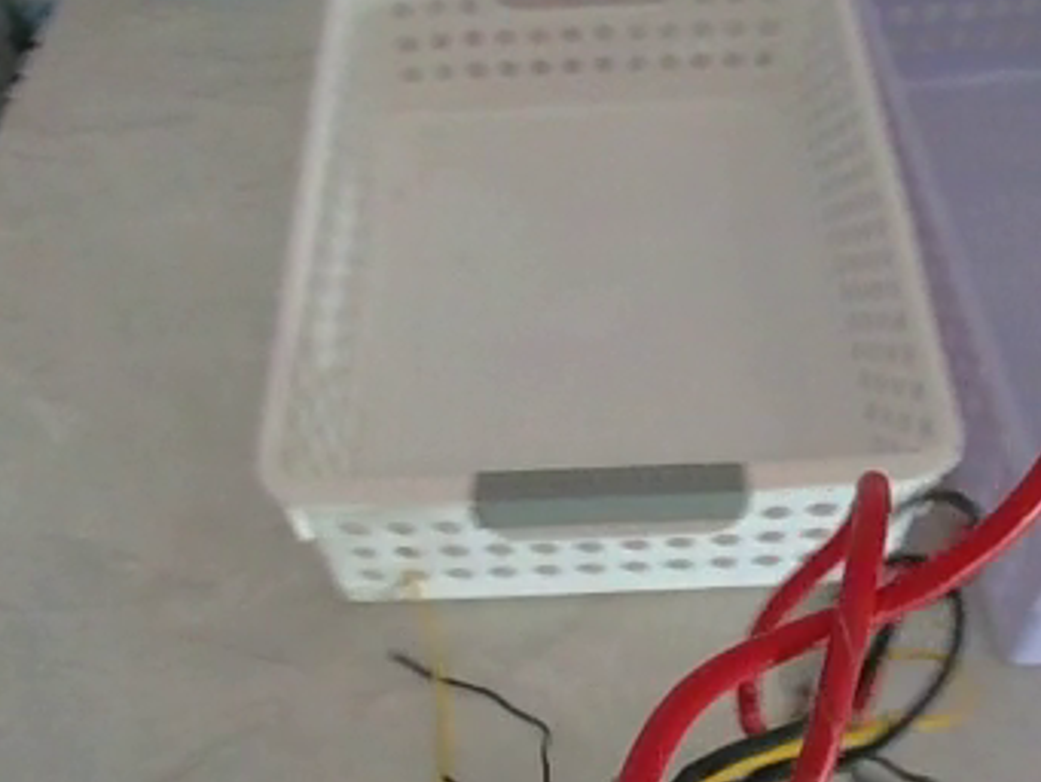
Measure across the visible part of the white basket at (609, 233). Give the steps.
True size ≈ 20.9 cm
Opposite edges: (284, 274), (915, 242)
Apparent size = √((915 - 284)² + (274 - 242)²) = 632 px
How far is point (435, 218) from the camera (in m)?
0.522
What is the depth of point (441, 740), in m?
0.393
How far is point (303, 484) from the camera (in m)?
0.354
